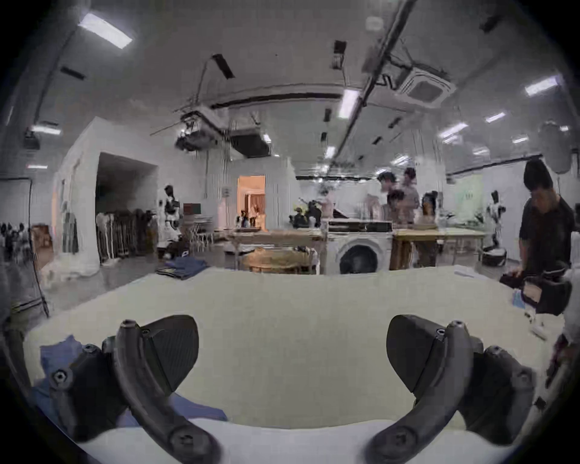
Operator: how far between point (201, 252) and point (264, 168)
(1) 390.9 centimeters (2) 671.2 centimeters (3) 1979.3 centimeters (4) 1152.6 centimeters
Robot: (1)
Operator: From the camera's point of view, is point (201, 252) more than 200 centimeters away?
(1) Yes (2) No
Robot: (1)
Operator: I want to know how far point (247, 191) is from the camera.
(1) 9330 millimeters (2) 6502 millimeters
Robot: (2)
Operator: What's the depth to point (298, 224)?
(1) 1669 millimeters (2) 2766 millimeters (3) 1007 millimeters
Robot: (2)
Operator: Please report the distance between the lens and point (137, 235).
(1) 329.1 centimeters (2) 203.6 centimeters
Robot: (1)
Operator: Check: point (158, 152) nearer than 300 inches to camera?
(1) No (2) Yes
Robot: (2)
